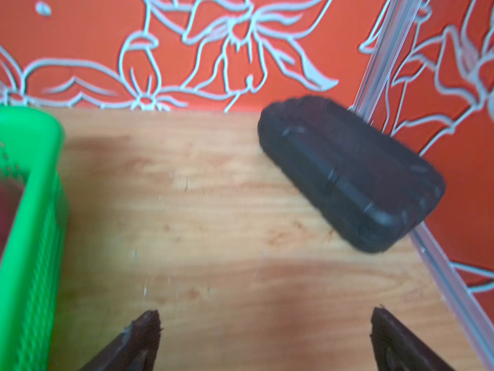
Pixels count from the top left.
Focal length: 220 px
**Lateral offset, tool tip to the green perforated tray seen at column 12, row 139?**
left: 0.269 meters

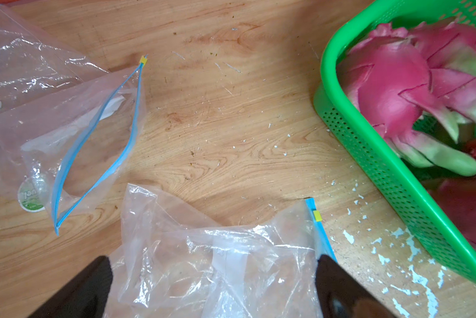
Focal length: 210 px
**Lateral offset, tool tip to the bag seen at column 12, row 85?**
left: 0.298 meters

